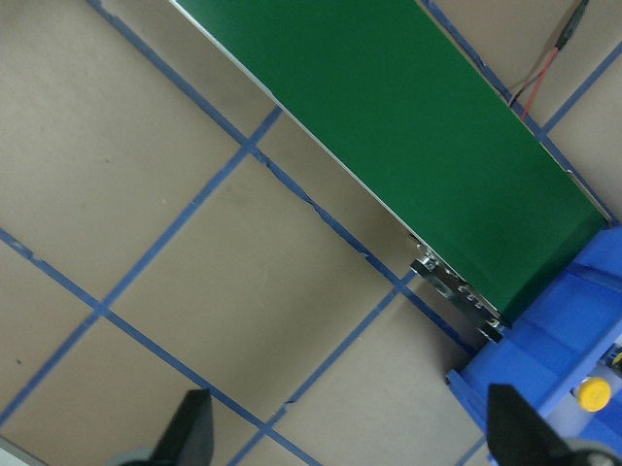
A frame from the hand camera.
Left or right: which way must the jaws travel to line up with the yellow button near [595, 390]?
right
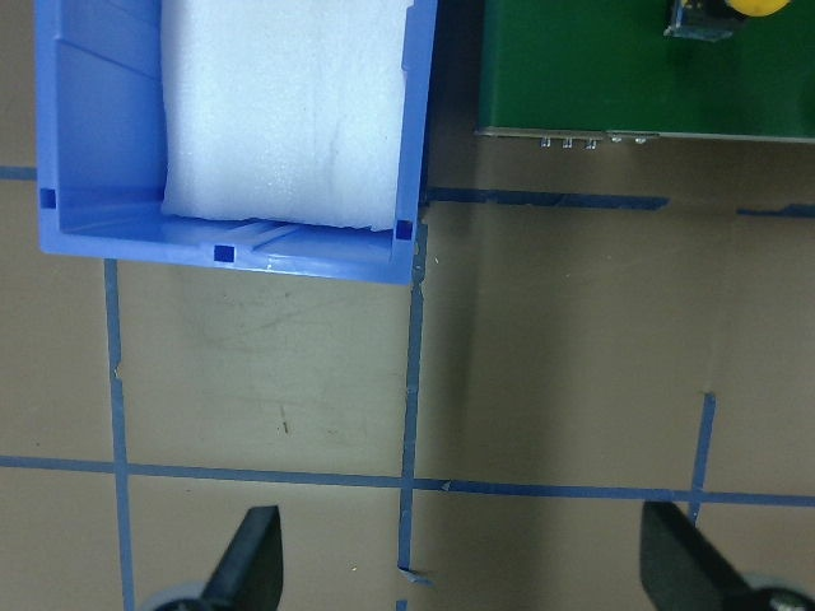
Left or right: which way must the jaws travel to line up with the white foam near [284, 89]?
left
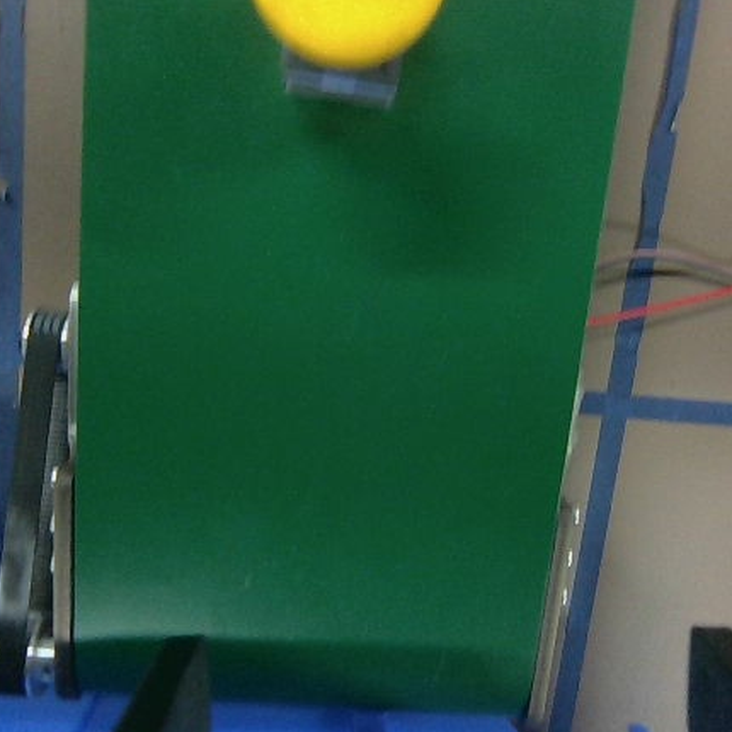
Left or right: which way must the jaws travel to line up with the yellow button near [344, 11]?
left
